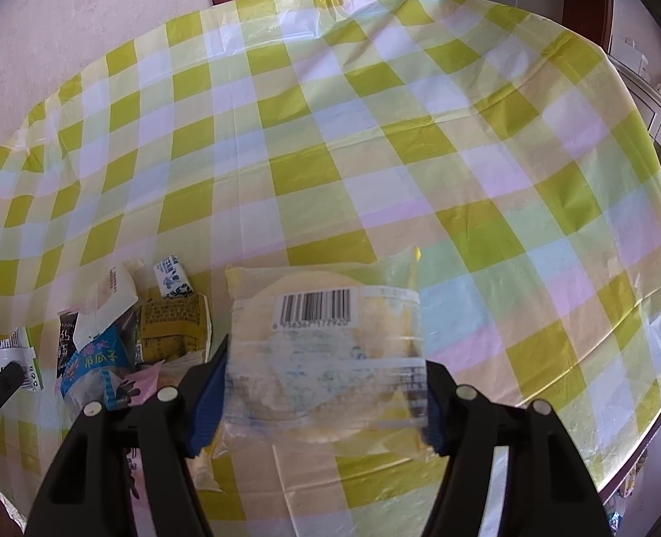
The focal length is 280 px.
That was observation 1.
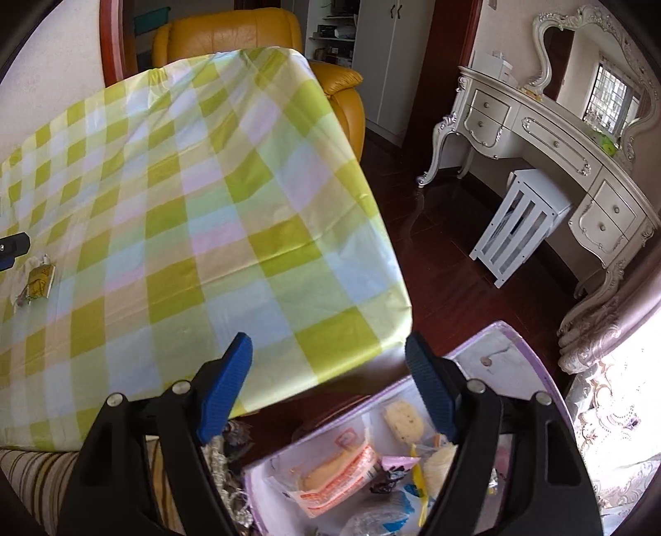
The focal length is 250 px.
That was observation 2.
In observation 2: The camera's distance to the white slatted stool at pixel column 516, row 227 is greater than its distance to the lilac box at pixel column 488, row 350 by 0.568 m.
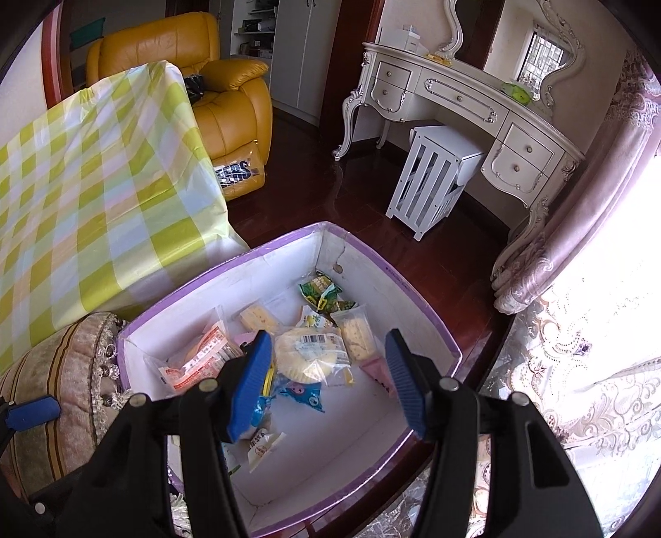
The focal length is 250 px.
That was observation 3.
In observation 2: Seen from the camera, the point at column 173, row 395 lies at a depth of 0.064 m.
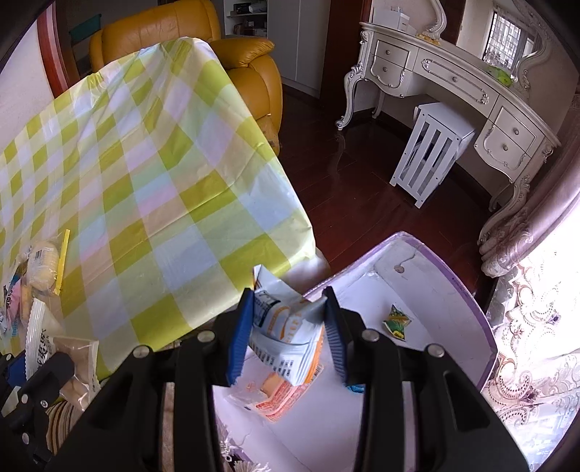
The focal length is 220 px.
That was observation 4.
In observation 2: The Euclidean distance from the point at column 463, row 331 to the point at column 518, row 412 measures 0.961 m.
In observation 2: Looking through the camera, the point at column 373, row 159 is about 1.612 m away.
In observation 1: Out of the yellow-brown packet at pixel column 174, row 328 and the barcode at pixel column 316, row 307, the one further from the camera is the yellow-brown packet.
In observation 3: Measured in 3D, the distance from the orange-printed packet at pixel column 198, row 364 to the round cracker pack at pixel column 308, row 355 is 0.126 m.
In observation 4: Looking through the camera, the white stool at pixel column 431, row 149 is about 0.826 m away.
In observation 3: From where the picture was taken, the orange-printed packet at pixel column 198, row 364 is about 0.245 m away.
